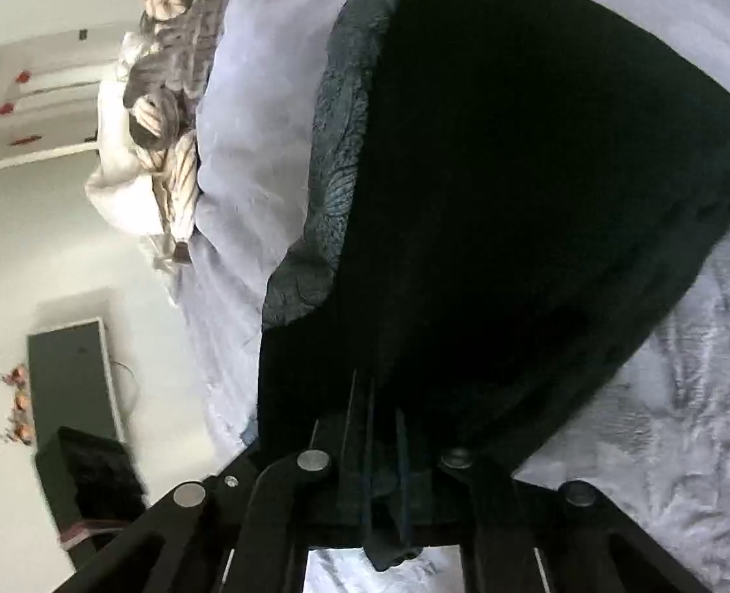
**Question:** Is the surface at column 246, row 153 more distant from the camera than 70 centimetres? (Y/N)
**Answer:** N.

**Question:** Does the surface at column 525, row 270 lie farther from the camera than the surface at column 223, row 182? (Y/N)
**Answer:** N.

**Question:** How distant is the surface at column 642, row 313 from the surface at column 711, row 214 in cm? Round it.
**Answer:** 3 centimetres.

